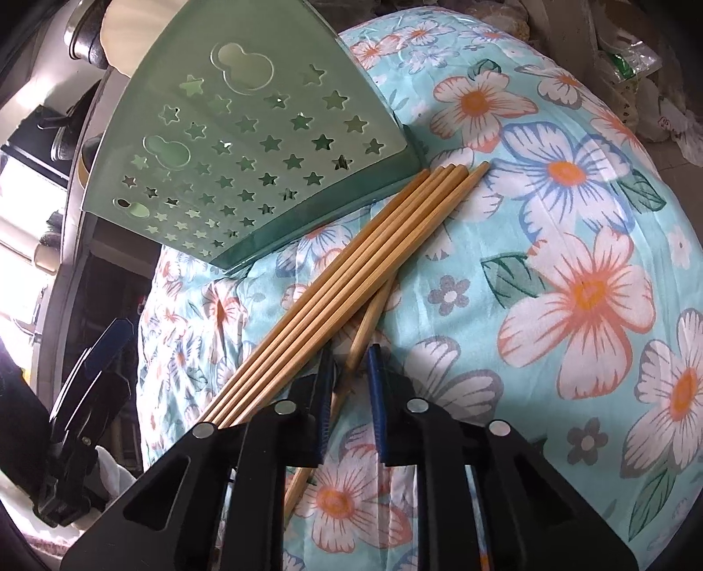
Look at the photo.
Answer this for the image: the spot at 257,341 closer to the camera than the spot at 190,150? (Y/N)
N

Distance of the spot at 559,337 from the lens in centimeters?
7.5 centimetres

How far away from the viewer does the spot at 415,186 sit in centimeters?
12.8 centimetres

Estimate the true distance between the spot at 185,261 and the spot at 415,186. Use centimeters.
24.2 centimetres

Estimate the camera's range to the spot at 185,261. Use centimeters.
24.9 centimetres

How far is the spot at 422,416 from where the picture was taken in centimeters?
7.6 centimetres

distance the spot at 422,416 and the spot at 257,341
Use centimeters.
11.7 centimetres

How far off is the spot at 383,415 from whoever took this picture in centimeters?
8.0 centimetres

